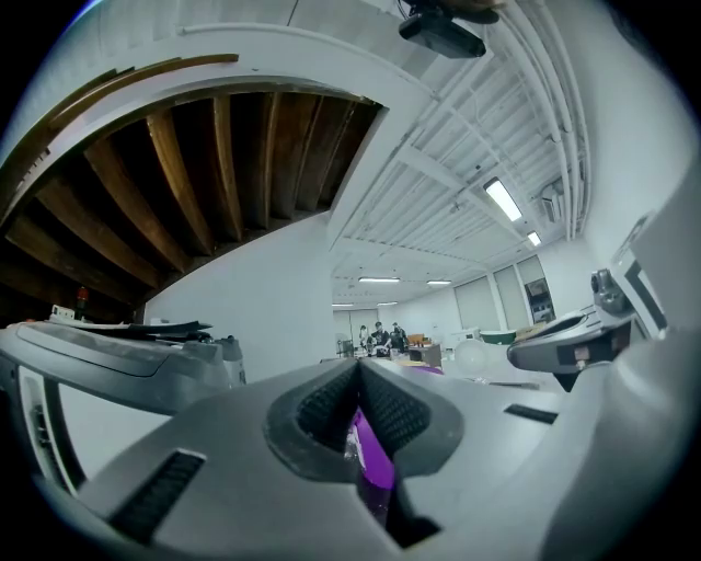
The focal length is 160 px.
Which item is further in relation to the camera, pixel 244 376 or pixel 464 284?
pixel 464 284

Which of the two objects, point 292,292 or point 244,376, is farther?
point 292,292

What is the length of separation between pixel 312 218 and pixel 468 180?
77.04 inches

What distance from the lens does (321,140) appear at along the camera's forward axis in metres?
0.99

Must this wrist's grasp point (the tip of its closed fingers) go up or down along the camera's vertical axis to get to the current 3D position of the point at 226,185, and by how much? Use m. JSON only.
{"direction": "up", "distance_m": 0.602}

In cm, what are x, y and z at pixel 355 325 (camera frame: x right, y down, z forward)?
(-0.2, 145.0, 499.3)

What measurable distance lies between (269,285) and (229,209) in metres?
0.72

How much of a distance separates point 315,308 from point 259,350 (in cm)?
64.6

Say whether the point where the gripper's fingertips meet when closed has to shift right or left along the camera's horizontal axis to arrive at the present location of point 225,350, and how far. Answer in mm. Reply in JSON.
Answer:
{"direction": "left", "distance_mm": 709}

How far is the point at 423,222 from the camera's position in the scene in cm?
250.1

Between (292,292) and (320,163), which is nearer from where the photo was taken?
(320,163)

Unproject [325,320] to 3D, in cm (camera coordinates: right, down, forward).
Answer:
(-29.9, 42.0, 163.0)

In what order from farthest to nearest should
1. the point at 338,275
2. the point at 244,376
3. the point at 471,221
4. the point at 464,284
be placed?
the point at 464,284 > the point at 338,275 > the point at 471,221 > the point at 244,376

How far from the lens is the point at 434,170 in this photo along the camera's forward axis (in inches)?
52.99

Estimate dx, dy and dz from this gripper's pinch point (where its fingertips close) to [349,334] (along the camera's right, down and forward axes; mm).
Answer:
(-176, 1644, 4775)

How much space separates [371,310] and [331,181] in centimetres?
439.9

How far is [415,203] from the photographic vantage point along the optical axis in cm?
207.2

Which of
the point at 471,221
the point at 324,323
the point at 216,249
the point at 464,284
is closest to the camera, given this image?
the point at 216,249

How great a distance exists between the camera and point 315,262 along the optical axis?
1.71m

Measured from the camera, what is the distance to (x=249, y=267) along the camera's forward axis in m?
1.33

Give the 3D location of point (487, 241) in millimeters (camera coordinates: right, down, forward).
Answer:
(3014, -853, 3148)

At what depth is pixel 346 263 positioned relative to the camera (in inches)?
141.86

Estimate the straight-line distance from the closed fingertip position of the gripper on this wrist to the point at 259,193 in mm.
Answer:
1348

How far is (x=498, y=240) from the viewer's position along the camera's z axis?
122.72 inches

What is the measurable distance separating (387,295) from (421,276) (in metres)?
1.17

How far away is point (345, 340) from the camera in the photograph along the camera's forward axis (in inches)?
195.25

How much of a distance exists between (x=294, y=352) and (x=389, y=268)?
317.5cm
